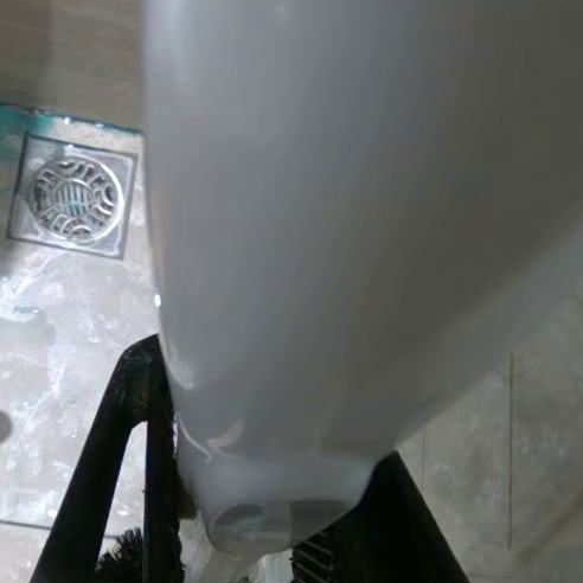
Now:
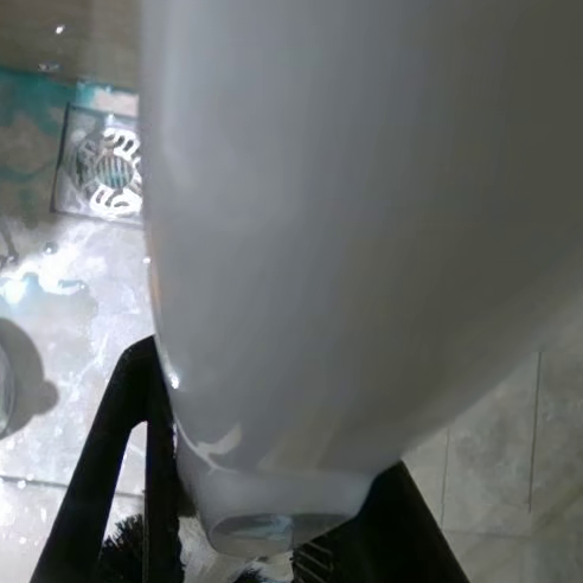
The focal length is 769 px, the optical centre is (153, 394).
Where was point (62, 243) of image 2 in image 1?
[18, 269]
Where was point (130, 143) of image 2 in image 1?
[91, 172]
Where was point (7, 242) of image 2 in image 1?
out of view
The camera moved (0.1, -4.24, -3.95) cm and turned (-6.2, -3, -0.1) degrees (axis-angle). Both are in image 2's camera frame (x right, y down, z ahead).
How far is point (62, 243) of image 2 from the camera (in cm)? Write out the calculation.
Match in image 1: (18, 269)
Lens distortion: small
Without the rotation = (18, 269) rotated by (6.2, 3, 0.1) degrees = (57, 183)
Disparity in y = 183 − 243 = -60 px
Pixels from centre = 183 − 394 = -211 px
Depth = (focal length × move down − pixels from centre × move ahead) / disparity = (769 × (-4.24) − (-211) × (-3.95)) / (-60) = (-3260.56 − 833.45) / (-60) = -4094.01 / (-60) = 68.2 cm
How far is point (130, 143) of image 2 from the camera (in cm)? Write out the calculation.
Match in image 1: (91, 172)
Lens distortion: small
Without the rotation = (91, 172) rotated by (6.2, 3, 0.1) degrees = (130, 79)
Disparity in y = 79 − 143 = -64 px
Pixels from centre = 79 − 394 = -315 px
Depth = (focal length × move down − pixels from centre × move ahead) / disparity = (769 × (-4.24) − (-315) × (-3.95)) / (-64) = (-3260.56 − 1244.25) / (-64) = -4504.81 / (-64) = 70.4 cm
